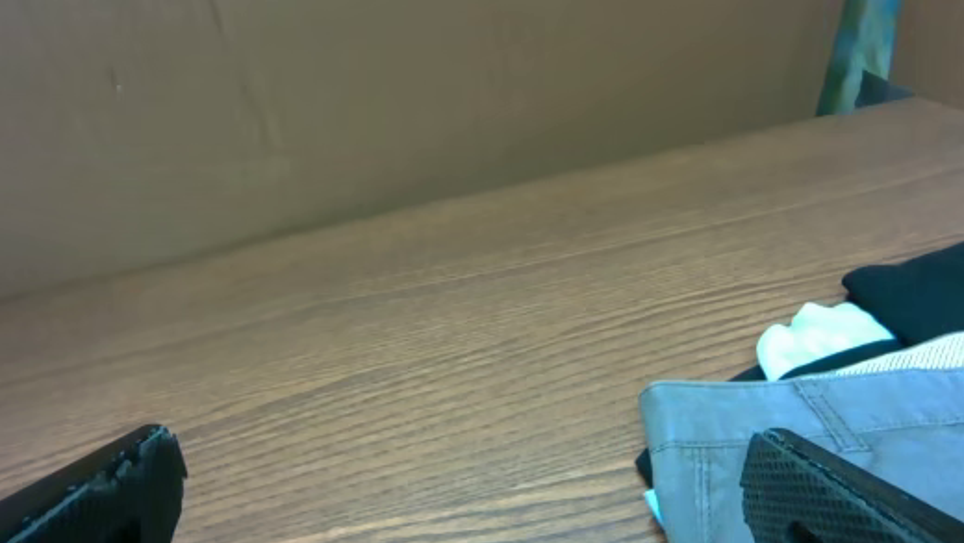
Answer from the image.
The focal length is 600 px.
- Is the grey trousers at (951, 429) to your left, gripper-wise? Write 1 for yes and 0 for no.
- 0
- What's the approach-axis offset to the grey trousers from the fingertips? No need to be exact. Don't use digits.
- one hundred twenty-seven millimetres
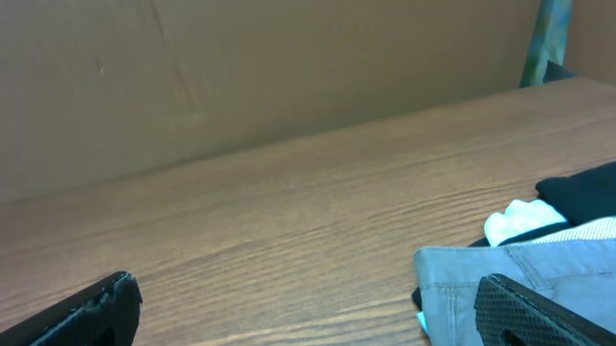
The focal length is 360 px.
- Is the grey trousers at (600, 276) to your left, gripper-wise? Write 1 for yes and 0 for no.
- 0
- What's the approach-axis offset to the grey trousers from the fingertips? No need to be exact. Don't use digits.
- one hundred twenty-five millimetres
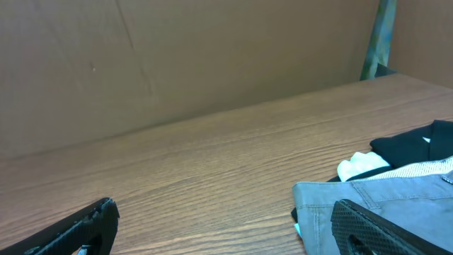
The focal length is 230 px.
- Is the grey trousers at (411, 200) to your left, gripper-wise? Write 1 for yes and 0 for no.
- 0
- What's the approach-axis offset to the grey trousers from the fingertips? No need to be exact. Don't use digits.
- one hundred twenty-five millimetres
